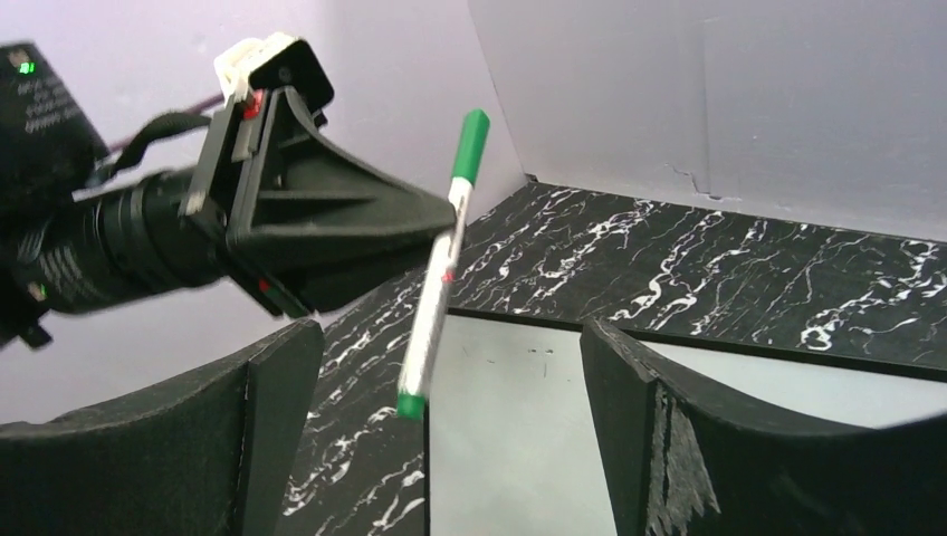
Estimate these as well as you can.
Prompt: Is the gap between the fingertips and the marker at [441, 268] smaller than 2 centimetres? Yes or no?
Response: no

